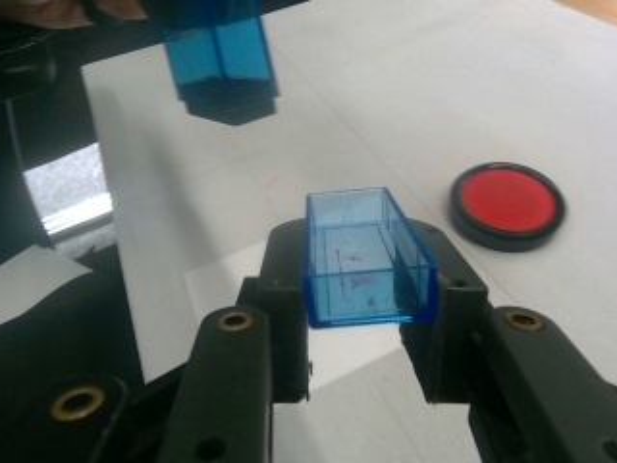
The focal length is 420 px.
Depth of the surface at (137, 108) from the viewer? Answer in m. It's about 0.401 m away.
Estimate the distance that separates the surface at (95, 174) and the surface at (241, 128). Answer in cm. Close to 119.8 cm.
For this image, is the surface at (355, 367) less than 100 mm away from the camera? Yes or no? no
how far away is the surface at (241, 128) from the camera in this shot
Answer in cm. It's roughly 36.2 cm from the lens.
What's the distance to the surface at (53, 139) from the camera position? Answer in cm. That's 118.2 cm.
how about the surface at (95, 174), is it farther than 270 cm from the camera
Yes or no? no
